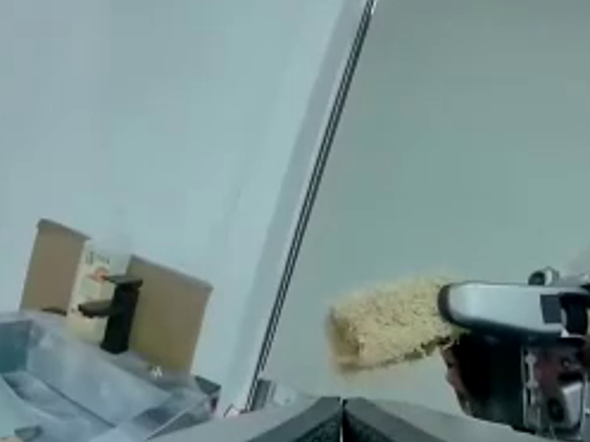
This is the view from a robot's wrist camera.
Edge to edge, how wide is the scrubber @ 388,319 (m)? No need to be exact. About 0.05 m
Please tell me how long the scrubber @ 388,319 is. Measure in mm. About 70 mm
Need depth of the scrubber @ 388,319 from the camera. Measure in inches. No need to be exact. About 8 in
